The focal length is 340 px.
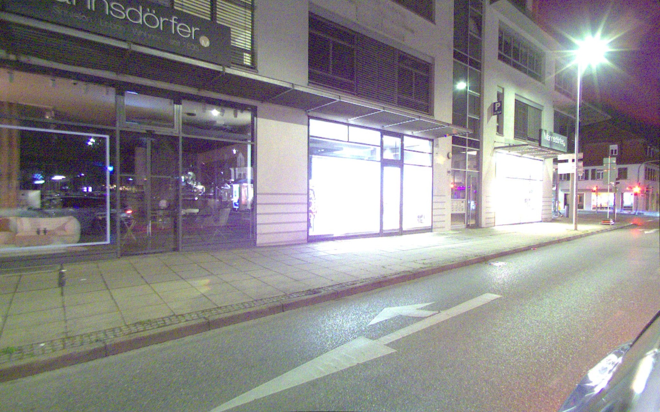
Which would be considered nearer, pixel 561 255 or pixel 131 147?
pixel 561 255

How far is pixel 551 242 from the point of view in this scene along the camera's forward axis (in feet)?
38.1

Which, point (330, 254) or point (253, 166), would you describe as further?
point (253, 166)

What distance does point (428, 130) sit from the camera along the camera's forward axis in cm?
1257

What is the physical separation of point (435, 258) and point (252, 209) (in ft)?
15.0

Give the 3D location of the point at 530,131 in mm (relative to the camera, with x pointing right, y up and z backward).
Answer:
(11562, 3838, -19296)

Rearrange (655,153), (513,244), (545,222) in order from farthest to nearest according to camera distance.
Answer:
1. (655,153)
2. (545,222)
3. (513,244)

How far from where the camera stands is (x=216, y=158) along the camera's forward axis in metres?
13.3

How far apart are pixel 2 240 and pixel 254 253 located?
15.0ft

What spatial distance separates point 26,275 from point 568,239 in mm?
15712

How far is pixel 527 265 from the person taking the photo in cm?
768

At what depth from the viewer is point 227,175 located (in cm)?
1224

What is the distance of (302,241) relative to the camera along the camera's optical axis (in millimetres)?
9550

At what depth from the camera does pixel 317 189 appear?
405 inches

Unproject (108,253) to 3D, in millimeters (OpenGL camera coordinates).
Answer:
(-4268, -969, -6697)

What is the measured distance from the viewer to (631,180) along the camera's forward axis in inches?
1618

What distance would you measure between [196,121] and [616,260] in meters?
12.0

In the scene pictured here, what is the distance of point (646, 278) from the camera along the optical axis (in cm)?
643

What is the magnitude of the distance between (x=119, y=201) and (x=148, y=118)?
13.3 ft

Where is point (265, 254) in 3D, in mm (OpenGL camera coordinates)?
(-1357, -1134, -7692)

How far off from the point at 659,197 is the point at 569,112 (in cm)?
3514

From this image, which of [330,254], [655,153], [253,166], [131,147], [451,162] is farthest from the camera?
[655,153]

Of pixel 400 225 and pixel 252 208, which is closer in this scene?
pixel 252 208
